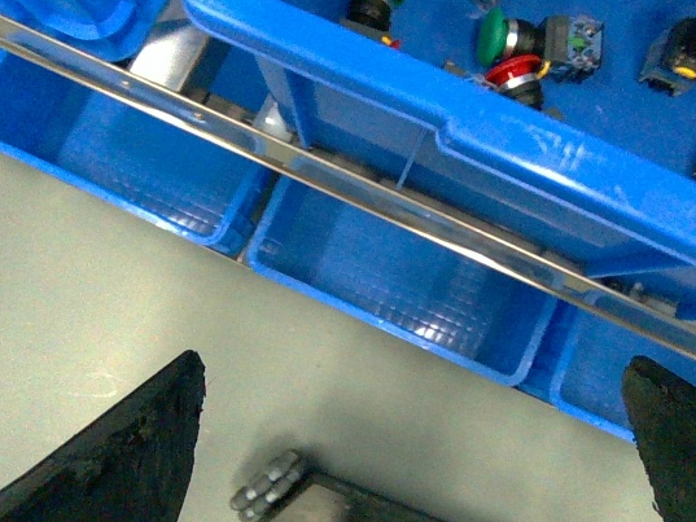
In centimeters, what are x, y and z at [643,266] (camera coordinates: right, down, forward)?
(12.7, 0.2, 21.7)

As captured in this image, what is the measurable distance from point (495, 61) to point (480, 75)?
0.060 ft

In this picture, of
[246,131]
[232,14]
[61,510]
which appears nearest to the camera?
[61,510]

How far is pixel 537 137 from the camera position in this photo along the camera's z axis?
0.535 feet

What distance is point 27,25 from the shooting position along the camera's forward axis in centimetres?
26.3

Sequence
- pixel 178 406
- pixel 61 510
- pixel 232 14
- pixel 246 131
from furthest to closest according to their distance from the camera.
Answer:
1. pixel 246 131
2. pixel 232 14
3. pixel 178 406
4. pixel 61 510

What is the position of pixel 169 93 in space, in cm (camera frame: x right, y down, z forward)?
(-9.0, -8.4, 25.9)

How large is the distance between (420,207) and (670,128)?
0.215m

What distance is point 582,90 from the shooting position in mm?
358

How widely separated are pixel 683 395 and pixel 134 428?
86 mm

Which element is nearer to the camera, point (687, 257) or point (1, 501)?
point (1, 501)

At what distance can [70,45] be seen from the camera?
255 millimetres

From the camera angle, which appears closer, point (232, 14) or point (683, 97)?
point (232, 14)

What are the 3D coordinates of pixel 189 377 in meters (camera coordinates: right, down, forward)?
(-0.027, 0.020, 0.089)

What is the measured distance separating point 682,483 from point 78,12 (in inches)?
11.15

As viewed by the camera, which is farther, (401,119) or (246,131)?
(246,131)

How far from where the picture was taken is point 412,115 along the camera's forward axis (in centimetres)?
17.0

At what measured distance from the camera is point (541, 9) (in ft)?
1.200

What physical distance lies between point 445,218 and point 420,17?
168 mm

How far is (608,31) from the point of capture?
366 mm

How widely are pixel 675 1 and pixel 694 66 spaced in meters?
0.086

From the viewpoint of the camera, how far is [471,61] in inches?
14.09

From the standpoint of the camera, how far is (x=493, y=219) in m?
0.292
